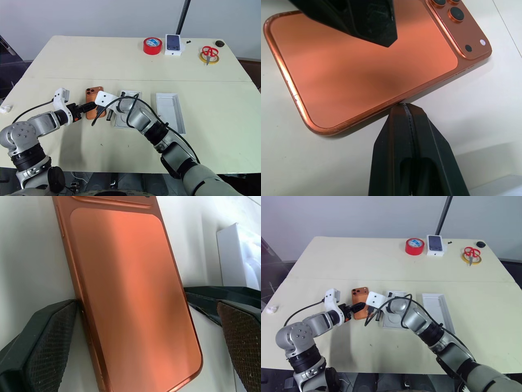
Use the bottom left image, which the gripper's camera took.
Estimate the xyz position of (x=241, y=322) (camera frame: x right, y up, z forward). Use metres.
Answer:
(0.044, -0.011, 0.081)

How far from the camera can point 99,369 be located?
0.277ft

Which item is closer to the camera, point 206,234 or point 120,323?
point 120,323

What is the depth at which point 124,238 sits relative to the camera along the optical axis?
0.106 m

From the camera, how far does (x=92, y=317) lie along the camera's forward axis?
8.7cm

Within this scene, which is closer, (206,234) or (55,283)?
(55,283)

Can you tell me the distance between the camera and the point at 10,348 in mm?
62

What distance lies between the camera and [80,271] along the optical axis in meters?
0.088

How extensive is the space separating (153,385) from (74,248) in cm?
7.2

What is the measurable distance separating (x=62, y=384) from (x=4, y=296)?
4.5 centimetres

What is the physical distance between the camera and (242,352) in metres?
0.080

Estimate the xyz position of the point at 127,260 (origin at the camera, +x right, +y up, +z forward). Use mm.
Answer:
(-2, 17, 104)

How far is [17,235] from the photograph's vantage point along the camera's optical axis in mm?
91

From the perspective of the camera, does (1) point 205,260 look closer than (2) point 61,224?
No

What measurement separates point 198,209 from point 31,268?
0.156m

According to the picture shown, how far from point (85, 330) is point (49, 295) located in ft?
0.074

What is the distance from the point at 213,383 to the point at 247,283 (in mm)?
84

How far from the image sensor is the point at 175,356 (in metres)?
0.110

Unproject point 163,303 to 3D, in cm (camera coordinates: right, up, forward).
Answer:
(1.8, -0.5, 11.3)

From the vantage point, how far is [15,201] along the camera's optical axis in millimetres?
93
